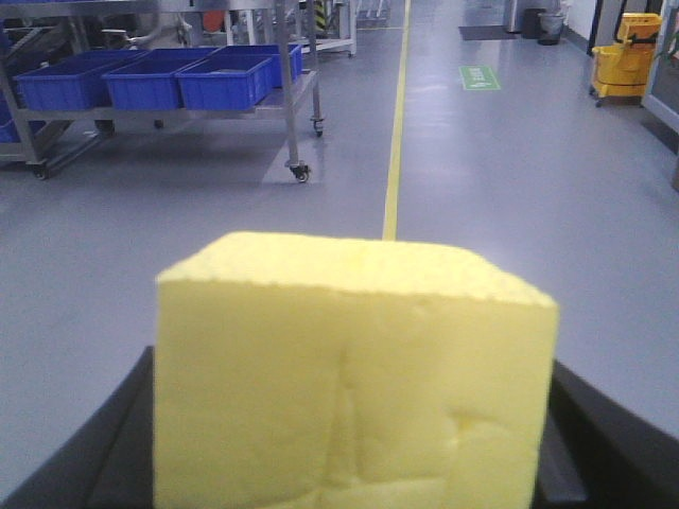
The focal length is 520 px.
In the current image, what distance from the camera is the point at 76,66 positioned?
3.025 meters

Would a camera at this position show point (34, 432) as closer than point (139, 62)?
Yes

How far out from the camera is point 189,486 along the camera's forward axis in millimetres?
77

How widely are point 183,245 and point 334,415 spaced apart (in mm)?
2180

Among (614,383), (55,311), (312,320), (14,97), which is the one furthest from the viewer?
(14,97)

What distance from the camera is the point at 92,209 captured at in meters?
2.508

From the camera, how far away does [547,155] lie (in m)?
2.921

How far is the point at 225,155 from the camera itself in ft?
10.157

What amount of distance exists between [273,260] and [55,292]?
2.126 m

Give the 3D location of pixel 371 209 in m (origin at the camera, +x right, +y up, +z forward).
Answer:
(0.139, 0.122, 2.443)

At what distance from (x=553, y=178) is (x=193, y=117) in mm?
1818

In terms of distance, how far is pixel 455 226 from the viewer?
2.278 meters

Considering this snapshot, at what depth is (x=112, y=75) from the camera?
8.313ft

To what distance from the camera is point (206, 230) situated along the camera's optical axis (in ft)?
7.443

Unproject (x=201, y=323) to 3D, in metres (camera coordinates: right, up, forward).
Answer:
(-0.020, -0.013, 0.075)

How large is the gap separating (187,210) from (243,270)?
2.474 metres

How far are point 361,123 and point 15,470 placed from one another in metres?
2.806

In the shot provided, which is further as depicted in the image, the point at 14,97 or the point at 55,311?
the point at 14,97

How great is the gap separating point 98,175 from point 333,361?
3.170 m

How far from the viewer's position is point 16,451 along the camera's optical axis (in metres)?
1.341

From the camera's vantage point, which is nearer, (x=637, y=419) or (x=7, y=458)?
(x=637, y=419)

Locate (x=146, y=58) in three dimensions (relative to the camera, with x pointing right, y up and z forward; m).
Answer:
(-1.101, 0.999, 2.982)

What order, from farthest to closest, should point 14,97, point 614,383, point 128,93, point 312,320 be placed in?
point 14,97 > point 128,93 > point 614,383 > point 312,320
